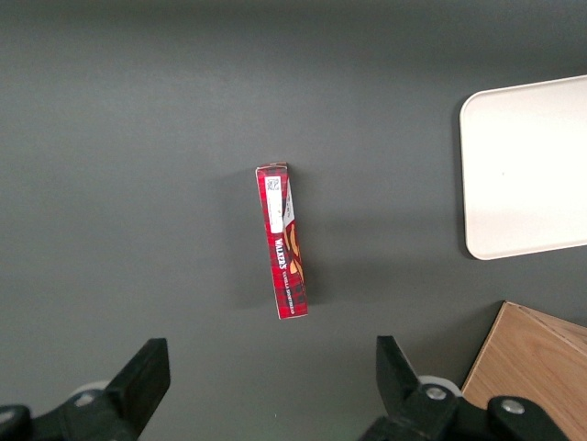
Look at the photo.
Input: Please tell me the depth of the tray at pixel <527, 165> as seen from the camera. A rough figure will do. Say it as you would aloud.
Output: Fifty-six centimetres
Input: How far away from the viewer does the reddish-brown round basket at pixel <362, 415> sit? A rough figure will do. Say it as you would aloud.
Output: Reddish-brown round basket not visible
